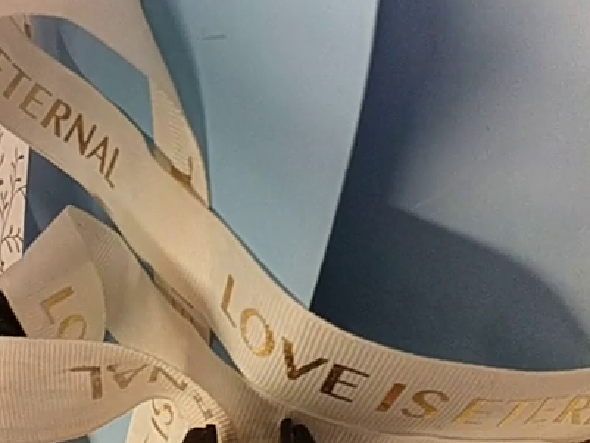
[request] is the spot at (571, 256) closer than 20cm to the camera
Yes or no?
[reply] Yes.
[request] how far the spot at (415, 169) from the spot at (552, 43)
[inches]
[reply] 1.8in.
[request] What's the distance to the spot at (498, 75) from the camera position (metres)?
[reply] 0.112m.
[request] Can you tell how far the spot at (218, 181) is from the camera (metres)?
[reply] 0.116m.
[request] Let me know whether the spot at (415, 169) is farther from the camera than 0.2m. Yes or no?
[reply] No.
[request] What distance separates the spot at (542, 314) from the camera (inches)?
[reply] 4.3in.
